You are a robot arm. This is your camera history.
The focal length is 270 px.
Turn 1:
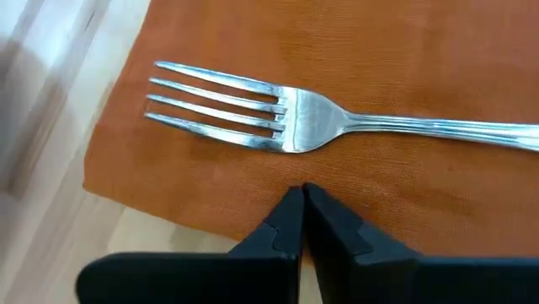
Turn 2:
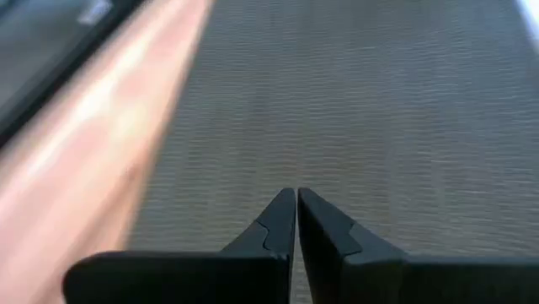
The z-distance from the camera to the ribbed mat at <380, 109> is 256 millimeters.
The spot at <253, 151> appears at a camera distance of 249 millimeters.
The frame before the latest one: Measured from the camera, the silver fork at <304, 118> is 103 millimeters away.
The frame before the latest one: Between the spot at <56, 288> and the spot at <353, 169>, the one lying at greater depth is the spot at <56, 288>.
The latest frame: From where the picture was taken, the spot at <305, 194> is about 96 millimeters away.
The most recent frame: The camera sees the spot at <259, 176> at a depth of 236 millimeters.
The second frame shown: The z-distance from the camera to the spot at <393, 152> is 234 millimeters.
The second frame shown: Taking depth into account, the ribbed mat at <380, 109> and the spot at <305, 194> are 191 millimeters apart.
